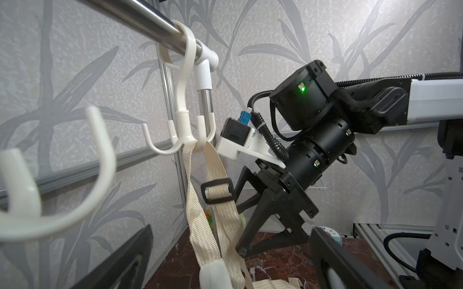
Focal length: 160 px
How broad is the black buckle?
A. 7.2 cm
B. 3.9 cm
B.

